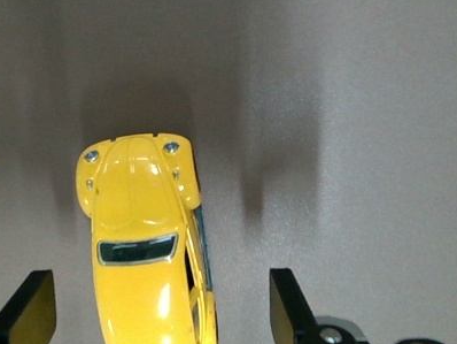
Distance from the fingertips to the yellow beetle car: 35 millimetres.
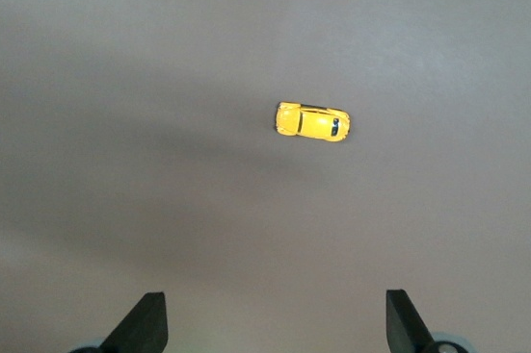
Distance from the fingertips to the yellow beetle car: 368 millimetres.
